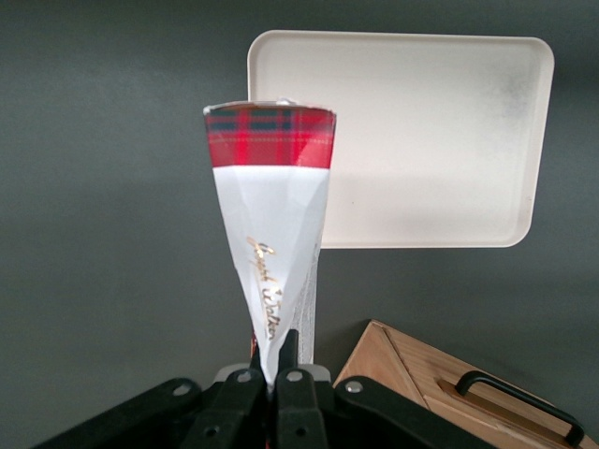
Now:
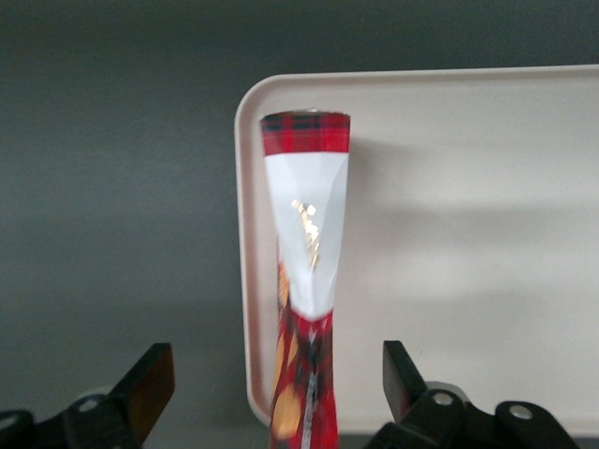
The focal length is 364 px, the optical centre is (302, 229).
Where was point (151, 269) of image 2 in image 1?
[191, 148]
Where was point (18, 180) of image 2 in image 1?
[106, 88]
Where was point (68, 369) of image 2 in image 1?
[135, 214]
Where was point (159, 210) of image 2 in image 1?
[198, 110]
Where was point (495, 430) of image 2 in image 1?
on the gripper
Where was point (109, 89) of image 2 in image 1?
[168, 32]
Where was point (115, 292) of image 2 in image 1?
[168, 163]
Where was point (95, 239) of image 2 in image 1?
[156, 129]
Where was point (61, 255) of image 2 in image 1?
[133, 139]
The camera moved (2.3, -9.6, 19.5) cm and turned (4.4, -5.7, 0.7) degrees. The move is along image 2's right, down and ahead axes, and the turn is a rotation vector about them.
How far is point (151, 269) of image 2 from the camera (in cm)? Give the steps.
In image 1: (191, 148)
Lens distortion: small
With the camera's turn undone = (191, 148) rotated by (-4.4, 5.7, -0.7) degrees = (230, 180)
Parallax in y = 180 - 269 = -89 px
Pixels from centre = 180 - 229 = -49 px
Depth = (focal length * move down - pixels from centre * move ahead) / parallax = (364 * (-9.6) - (-49) * 19.5) / (-89) = (-3494.4 - (-955.5)) / (-89) = -2538.9 / (-89) = 28.5 cm
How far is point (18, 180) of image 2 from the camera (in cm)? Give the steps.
In image 1: (106, 88)
Lens distortion: small
With the camera's turn undone = (106, 88) rotated by (-4.4, 5.7, -0.7) degrees = (153, 127)
Parallax in x = 153 - 18 = 135 px
Pixels from centre = 153 - 302 = -149 px
Depth = (focal length * move right - pixels from centre * move ahead) / parallax = (364 * 2.3 - (-149) * 19.5) / 135 = (837.2 - (-2905.5)) / 135 = 3742.7 / 135 = 27.7 cm
